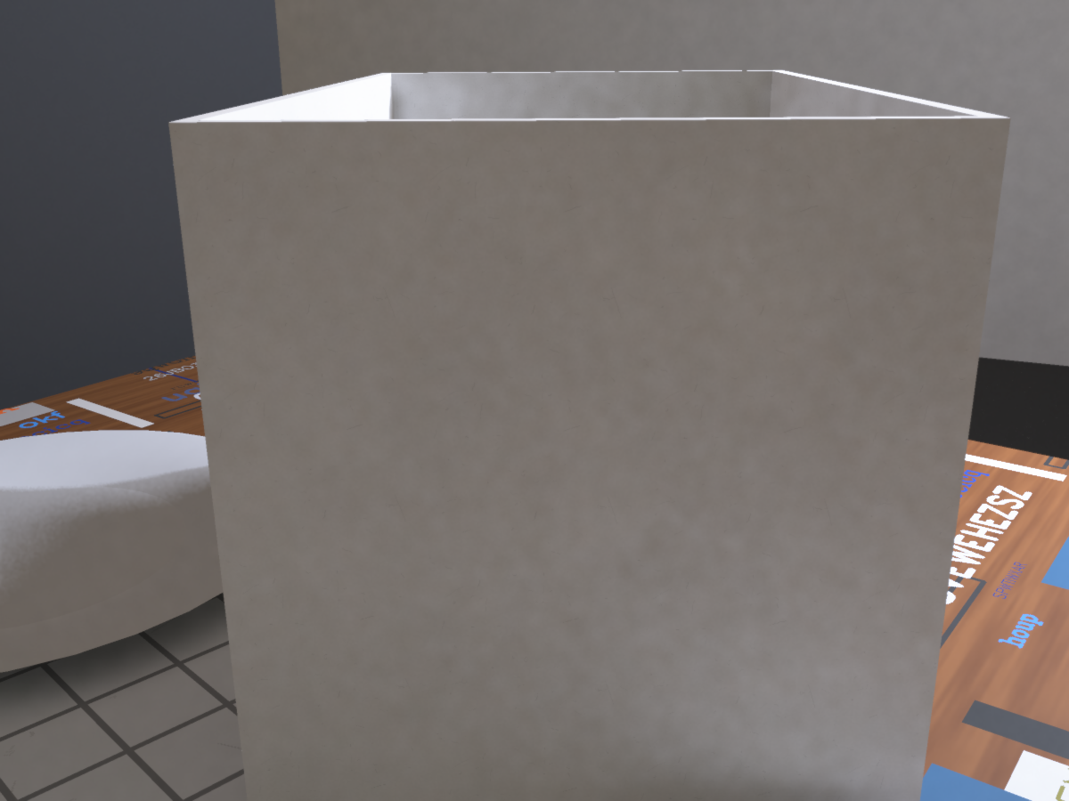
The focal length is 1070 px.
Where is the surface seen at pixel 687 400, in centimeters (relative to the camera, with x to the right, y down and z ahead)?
(3.9, 0.0, 27.8)

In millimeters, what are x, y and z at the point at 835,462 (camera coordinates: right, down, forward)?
(79, 16, 282)

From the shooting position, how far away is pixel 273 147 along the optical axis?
0.854 feet

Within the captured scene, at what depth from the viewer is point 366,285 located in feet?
0.888

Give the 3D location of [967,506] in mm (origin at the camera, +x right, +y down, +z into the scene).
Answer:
(230, 56, 570)

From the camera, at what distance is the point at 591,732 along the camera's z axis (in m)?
0.312

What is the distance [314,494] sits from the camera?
0.953 feet

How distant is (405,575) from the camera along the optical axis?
0.976 feet

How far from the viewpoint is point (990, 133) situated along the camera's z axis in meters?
0.253

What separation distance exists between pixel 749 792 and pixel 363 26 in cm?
409.7

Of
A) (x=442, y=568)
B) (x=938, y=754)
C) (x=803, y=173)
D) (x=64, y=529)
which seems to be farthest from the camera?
(x=64, y=529)

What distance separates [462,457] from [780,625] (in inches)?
3.94

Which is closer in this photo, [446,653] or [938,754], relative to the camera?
[446,653]

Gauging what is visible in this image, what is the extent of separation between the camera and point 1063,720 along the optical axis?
0.394 meters

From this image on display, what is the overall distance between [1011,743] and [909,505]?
152 millimetres

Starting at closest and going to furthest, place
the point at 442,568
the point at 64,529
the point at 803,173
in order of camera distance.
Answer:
1. the point at 803,173
2. the point at 442,568
3. the point at 64,529

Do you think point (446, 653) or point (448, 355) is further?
point (446, 653)

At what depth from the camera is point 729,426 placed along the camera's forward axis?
0.279m

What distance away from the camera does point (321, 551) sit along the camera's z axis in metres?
0.296

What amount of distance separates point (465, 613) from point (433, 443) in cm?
5.2

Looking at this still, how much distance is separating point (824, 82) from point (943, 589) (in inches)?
8.50

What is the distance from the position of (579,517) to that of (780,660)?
72mm

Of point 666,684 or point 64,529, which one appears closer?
point 666,684
